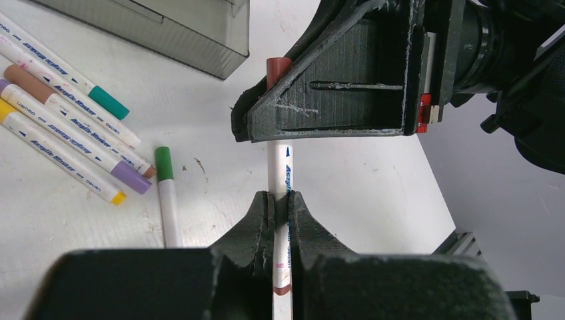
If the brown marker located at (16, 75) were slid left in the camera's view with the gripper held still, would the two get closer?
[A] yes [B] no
B
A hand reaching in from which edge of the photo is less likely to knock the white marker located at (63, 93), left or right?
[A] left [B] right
B
